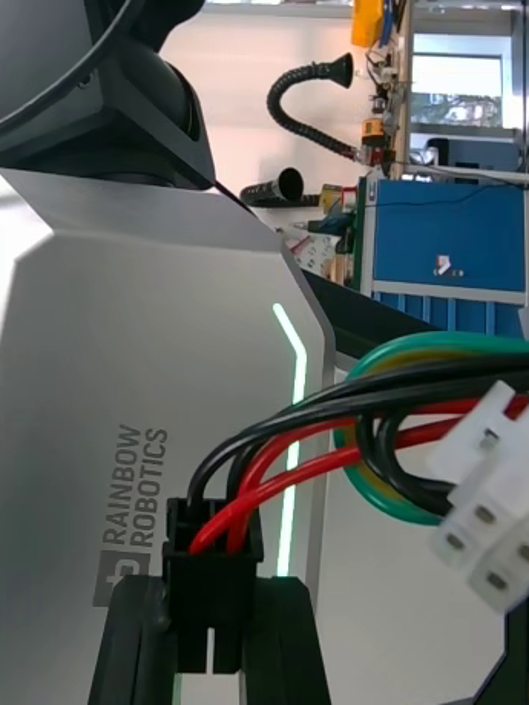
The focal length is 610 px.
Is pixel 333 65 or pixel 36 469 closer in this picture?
pixel 36 469

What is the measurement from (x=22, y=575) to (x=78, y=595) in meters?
0.019

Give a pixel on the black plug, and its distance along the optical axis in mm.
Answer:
(212, 570), 93 mm

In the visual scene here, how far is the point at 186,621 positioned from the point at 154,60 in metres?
0.313

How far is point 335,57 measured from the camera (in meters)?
3.316

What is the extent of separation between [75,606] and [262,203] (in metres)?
3.004

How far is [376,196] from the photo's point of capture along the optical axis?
102.56 inches

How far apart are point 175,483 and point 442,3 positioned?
3780 millimetres

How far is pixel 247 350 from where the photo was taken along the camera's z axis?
0.722 ft

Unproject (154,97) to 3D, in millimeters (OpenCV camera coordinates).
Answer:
(-58, -135, 305)

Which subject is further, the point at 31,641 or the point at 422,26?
the point at 422,26

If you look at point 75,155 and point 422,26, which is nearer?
point 75,155

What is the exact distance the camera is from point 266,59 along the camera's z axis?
10.987 ft

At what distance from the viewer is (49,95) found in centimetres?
20.3

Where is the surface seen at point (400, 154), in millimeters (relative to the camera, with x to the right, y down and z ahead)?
(628, -918, 2761)

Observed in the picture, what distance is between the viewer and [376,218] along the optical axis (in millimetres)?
2589

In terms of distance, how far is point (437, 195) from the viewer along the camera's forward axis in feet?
8.522

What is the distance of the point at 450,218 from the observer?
2577 millimetres
